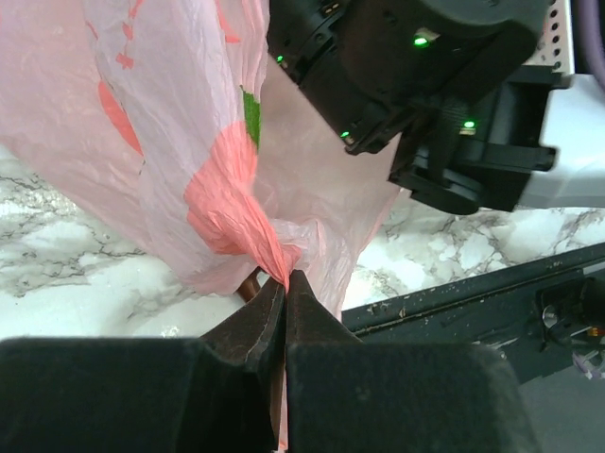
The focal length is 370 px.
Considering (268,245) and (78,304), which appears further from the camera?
(78,304)

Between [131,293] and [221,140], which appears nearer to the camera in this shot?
[221,140]

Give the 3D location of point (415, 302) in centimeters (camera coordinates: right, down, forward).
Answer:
(12.3, 8.0, 41.3)

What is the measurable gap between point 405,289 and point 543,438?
0.988 feet

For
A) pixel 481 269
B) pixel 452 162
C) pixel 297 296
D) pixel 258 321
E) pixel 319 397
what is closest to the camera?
pixel 319 397

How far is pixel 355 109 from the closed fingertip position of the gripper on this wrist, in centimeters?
10.3

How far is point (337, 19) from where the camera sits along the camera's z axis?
190 mm

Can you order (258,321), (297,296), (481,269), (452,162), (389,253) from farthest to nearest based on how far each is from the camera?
1. (481,269)
2. (389,253)
3. (452,162)
4. (297,296)
5. (258,321)

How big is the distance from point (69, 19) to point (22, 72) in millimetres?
53

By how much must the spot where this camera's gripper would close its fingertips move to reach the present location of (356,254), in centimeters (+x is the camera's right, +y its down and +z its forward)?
(5.9, 0.5, 23.0)

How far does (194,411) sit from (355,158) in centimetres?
36.0

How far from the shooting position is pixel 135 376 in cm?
3.1

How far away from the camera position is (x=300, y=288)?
4.67 inches

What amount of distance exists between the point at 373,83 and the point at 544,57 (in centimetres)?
38.7

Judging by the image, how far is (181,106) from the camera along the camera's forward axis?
129 millimetres

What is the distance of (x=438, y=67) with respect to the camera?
15.1 centimetres

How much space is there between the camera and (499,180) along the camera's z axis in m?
0.202

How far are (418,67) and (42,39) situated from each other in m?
0.281

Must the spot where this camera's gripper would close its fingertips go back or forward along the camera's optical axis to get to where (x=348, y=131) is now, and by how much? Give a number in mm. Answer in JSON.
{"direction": "forward", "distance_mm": 57}

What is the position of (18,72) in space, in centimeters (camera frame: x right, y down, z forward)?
(-21.0, -11.6, 26.8)

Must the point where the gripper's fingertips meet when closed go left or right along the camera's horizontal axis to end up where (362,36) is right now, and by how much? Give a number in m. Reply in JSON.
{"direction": "right", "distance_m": 0.030}

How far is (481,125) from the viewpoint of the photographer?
0.199 metres

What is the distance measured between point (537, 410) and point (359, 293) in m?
0.317

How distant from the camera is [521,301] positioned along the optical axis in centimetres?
47.9

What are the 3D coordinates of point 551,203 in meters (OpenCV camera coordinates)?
(0.141, -0.016, 0.209)

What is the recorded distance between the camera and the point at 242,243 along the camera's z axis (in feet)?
0.429

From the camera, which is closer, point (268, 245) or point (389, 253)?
point (268, 245)
